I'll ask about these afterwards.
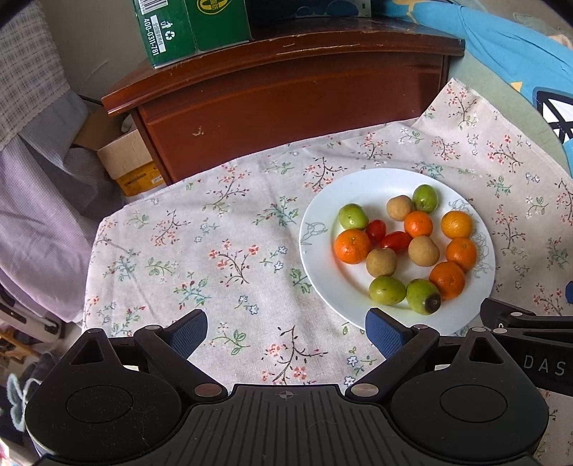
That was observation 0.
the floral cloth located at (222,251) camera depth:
278 mm
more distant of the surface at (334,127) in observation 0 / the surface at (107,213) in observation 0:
the surface at (107,213) in observation 0
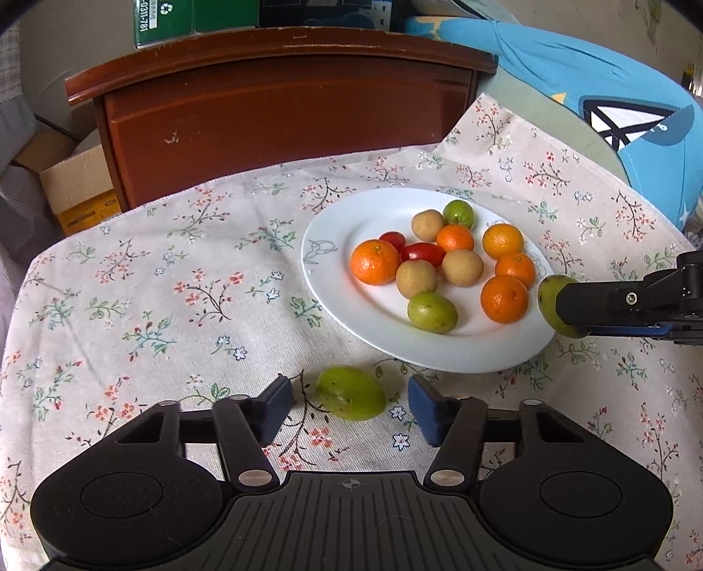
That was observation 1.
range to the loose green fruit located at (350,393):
152 mm
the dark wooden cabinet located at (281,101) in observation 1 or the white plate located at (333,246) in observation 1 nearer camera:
the white plate
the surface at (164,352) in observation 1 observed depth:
181 mm
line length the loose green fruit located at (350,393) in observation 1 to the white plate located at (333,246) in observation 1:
126 mm
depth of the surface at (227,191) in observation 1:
297 mm
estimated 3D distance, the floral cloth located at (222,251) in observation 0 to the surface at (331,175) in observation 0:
158 mm
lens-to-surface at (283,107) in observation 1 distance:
284 mm
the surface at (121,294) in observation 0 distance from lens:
260 mm
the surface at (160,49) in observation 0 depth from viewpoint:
202 mm
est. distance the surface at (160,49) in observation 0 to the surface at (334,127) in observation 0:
253 mm
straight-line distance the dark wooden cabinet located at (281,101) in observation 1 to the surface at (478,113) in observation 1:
236 mm
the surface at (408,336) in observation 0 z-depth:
97 mm
